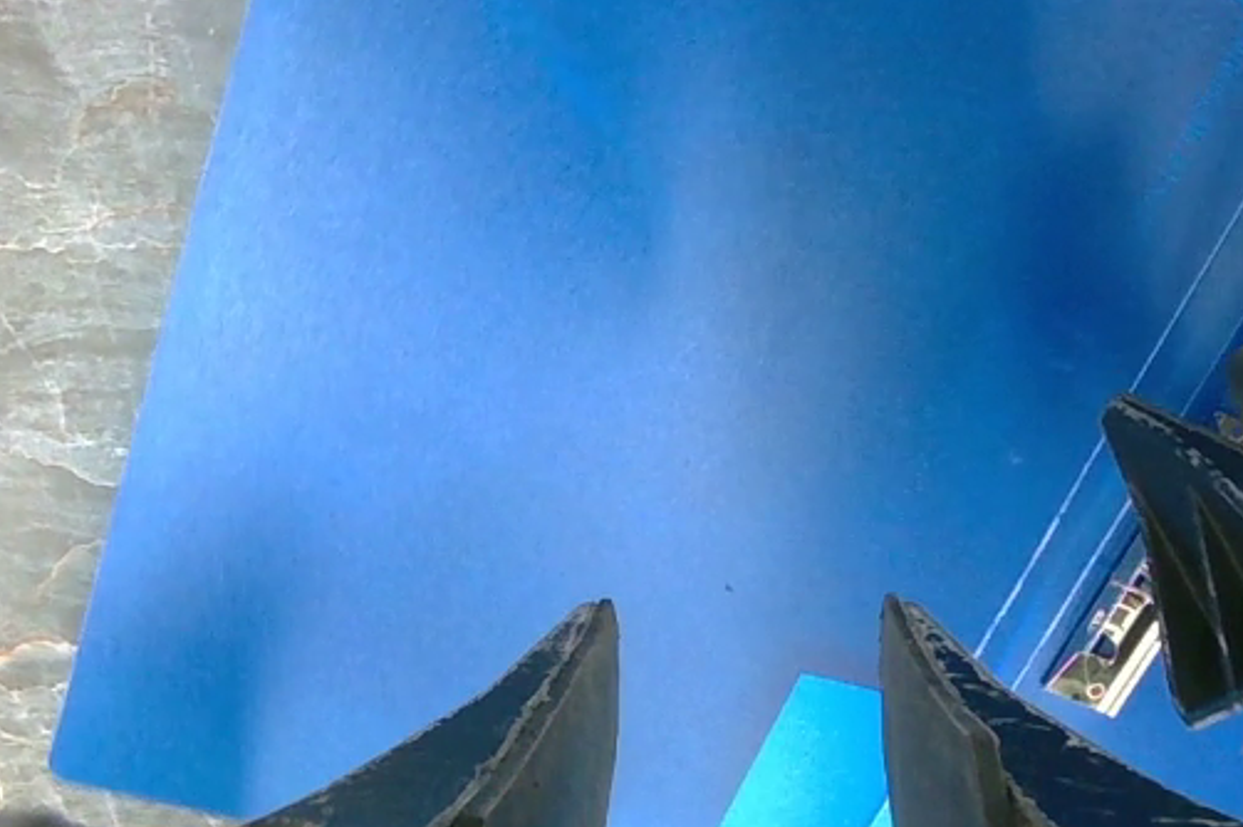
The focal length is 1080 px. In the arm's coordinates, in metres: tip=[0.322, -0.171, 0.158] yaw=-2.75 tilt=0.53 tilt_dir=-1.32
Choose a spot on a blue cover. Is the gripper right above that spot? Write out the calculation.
Blue cover: at (726, 196)
Where the gripper would land: (707, 371)
Error right in the image ≈ 0.006 m
Error up in the image ≈ 0.045 m
Image right, in the arm's axes = (cos(yaw), sin(yaw)) = (cos(-2.75), sin(-2.75)) = (-0.924, -0.382)
Image up, in the arm's axes = (-sin(yaw), cos(yaw)) = (0.382, -0.924)
Move = error right × image right + error up × image up = 0.006 × (-0.924, -0.382) + 0.045 × (0.382, -0.924) = (0.012, -0.044) m
New position = tip + move = (0.322, -0.171) + (0.012, -0.044) = (0.334, -0.215) m
Distance to move = √(0.012² + (-0.044)²) = 0.046 m
Lined up (within 0.02 m)? 0.046 ≥ 0.02, so no
